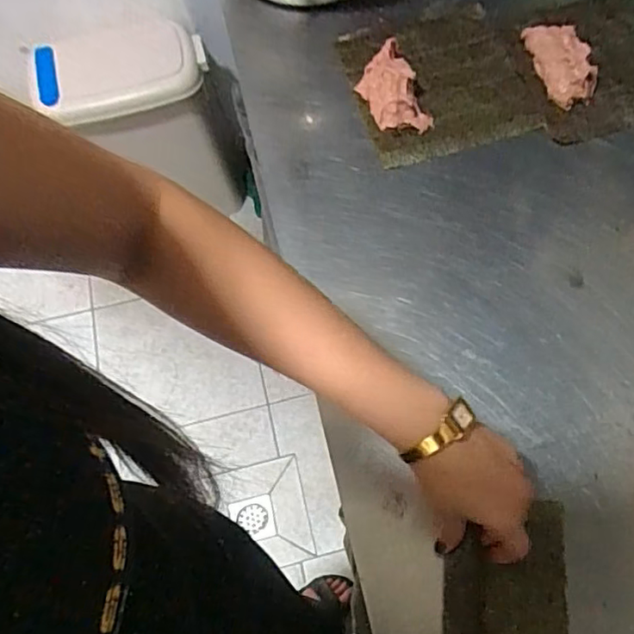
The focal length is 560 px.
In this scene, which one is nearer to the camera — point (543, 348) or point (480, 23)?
point (543, 348)

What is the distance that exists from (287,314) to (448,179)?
13.31 inches

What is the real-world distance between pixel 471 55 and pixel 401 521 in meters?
0.550

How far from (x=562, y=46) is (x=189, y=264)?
0.510m

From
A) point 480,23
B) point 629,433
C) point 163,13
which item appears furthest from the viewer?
point 163,13

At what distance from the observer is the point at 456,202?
595mm

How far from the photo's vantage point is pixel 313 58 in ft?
2.420

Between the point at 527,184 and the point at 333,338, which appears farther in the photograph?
the point at 527,184

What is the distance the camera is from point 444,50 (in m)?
0.710

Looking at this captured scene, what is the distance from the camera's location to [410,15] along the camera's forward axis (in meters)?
0.721

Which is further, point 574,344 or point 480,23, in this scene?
point 480,23

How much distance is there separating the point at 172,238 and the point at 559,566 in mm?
358

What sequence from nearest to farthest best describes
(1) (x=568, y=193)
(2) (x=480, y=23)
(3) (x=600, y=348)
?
(3) (x=600, y=348) → (1) (x=568, y=193) → (2) (x=480, y=23)

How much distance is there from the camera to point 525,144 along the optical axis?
24.40 inches

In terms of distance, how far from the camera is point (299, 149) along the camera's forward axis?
26.19 inches

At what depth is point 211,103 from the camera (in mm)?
1417

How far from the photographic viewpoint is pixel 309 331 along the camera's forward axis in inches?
13.62

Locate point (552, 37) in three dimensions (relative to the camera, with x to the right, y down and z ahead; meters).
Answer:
(0.261, -0.296, 0.632)

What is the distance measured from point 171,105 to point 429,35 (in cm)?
86.4

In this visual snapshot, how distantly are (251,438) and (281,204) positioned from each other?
85.7 centimetres

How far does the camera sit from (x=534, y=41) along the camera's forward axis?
0.650 m

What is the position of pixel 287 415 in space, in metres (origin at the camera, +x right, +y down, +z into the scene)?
(-0.065, 0.252, 1.376)

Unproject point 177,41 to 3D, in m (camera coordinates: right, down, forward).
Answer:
(-0.280, -0.571, 1.417)
